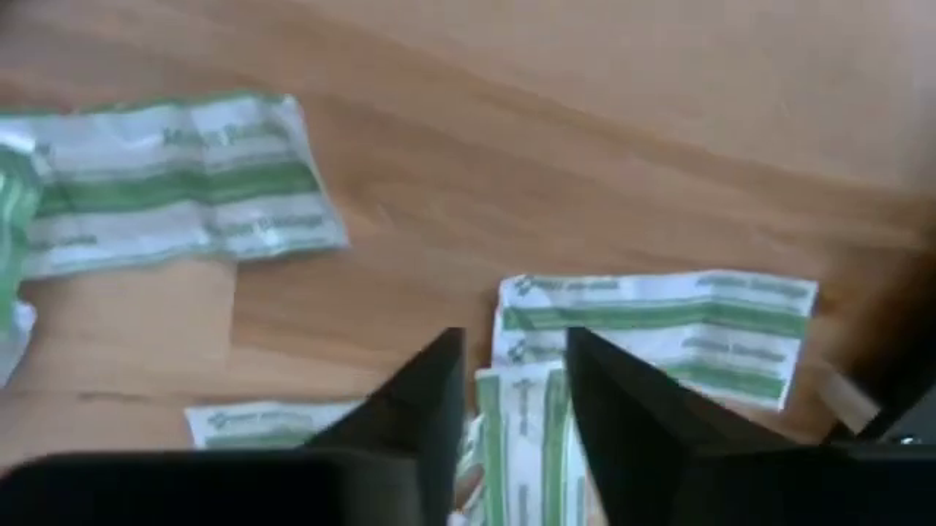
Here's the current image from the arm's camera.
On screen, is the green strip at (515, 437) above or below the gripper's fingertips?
Below
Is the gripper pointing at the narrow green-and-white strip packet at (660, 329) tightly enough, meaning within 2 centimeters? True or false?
False
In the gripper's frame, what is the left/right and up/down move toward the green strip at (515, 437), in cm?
right 0.3, down 4.8
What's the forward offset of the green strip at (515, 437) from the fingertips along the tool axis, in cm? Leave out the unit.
2.6
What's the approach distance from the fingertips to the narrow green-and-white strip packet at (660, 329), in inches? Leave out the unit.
1.0
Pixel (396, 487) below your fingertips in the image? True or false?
True
